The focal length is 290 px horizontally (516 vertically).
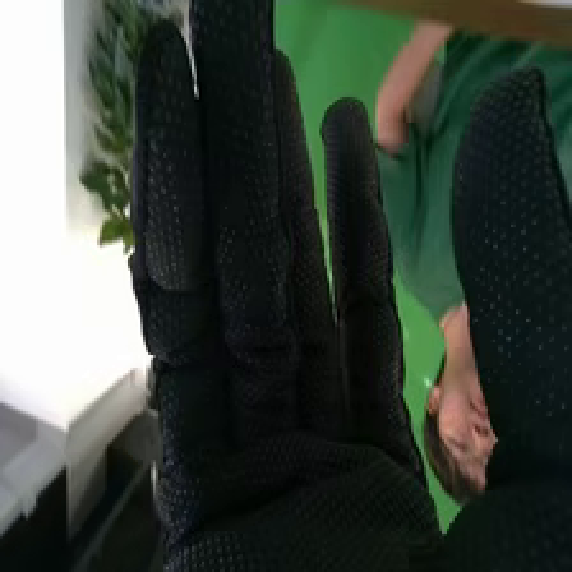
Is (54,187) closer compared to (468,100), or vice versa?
(468,100)

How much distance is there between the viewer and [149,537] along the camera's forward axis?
2.051 meters

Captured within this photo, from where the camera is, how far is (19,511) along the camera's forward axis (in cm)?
168.7

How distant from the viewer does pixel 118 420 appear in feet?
7.538

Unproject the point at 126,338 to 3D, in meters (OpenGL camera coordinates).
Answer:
(-1.332, -0.251, -2.354)

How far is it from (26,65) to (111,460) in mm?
1641

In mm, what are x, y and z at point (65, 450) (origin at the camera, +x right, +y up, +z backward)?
(-1498, -629, -1915)

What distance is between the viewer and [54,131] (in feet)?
6.135

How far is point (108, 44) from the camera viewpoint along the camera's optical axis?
6.967 feet

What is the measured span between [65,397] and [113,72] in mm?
1355

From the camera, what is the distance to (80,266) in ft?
6.573

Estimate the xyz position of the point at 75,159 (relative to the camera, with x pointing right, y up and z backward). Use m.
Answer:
(-1.467, 0.481, -1.965)

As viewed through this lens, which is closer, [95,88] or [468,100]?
[468,100]

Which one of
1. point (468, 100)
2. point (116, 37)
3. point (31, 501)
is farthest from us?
point (116, 37)

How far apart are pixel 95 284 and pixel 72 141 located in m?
0.573

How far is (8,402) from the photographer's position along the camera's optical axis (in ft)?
6.526

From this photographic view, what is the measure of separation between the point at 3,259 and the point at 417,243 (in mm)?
2536

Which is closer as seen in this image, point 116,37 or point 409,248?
point 409,248

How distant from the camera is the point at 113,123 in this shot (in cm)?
220.5

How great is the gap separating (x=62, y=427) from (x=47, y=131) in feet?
3.669

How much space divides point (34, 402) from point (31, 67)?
4.096ft

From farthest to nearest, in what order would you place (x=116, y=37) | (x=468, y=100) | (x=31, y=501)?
(x=116, y=37) > (x=31, y=501) > (x=468, y=100)

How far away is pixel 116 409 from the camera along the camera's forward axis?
226.5cm
